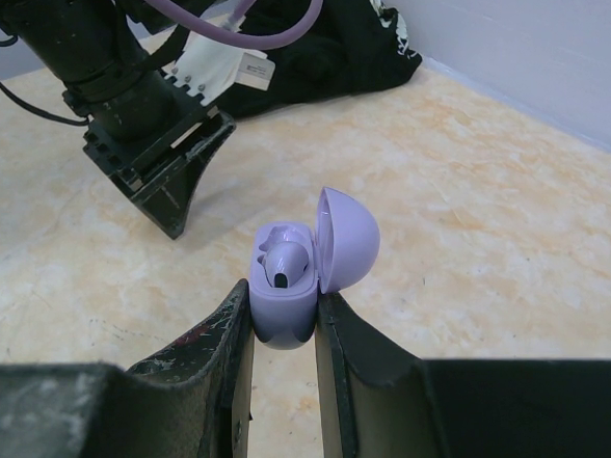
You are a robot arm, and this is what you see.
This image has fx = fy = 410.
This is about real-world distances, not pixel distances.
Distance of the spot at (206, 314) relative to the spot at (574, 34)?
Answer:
~53.0 centimetres
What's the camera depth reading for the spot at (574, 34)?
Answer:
Estimated at 49.1 centimetres.
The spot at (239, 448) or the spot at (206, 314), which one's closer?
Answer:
It looks like the spot at (239, 448) is nearer.
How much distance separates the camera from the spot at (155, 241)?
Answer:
Roughly 37.5 centimetres from the viewpoint.
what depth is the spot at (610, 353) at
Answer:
Estimated at 32.8 centimetres.
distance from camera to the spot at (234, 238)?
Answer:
Around 38.4 centimetres.
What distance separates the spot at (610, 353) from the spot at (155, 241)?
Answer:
I'd say 39.9 centimetres.
